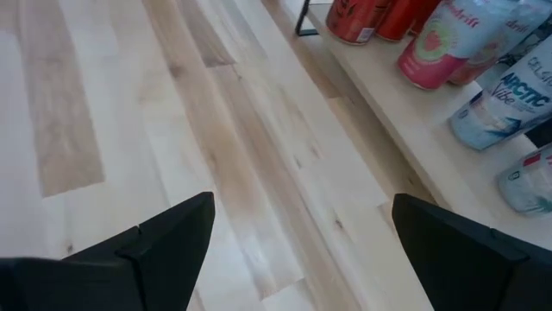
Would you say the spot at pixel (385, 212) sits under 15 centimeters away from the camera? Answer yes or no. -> no
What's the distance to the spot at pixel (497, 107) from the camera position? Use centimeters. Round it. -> 28 centimeters
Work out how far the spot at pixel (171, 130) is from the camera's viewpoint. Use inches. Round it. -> 11 inches
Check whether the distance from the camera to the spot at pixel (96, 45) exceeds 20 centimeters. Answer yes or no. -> yes
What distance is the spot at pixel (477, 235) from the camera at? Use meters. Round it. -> 0.07 meters
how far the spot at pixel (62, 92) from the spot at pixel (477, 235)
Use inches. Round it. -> 14 inches
